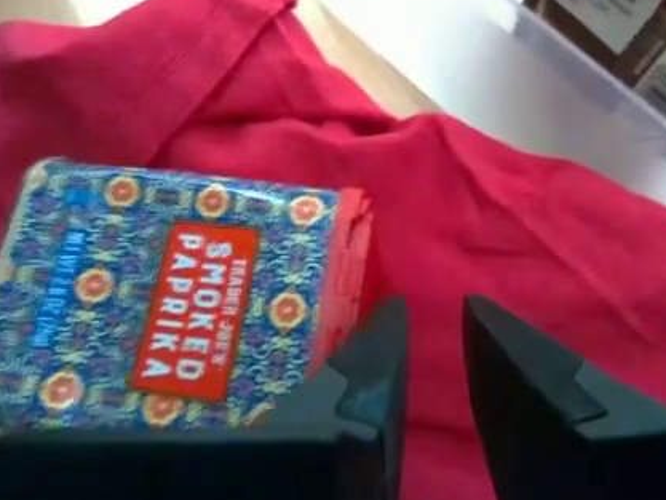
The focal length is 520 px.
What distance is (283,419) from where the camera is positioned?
6.2cm

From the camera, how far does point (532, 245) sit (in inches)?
5.19

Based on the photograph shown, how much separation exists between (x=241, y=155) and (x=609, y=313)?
110mm

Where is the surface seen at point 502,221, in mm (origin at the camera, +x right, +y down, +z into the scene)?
(45, -8, 135)

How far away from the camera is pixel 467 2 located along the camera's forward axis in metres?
0.206

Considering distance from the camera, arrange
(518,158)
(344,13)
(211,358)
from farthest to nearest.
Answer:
(344,13)
(518,158)
(211,358)

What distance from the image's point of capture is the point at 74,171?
0.128 m

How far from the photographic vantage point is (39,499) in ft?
0.124

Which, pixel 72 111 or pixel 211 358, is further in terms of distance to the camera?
pixel 72 111

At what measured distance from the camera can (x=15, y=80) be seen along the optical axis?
155mm

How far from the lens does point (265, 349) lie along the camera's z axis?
0.109 metres

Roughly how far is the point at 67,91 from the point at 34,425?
9.1 cm

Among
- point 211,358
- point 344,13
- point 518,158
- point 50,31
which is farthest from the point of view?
point 344,13

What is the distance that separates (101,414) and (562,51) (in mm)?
157

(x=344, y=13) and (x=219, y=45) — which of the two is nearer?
(x=219, y=45)

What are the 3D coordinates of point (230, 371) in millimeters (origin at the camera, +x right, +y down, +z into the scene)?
(-21, 25, 109)

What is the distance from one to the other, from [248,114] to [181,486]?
137 millimetres

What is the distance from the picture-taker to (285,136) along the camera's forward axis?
0.154 metres

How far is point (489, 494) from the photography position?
0.120 metres

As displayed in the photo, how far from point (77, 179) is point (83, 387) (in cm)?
4.8

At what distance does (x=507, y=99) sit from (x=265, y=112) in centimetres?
8.6

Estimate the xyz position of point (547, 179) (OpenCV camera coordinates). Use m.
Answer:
(0.058, -0.019, 0.136)

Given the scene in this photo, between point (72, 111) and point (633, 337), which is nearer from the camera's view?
point (633, 337)
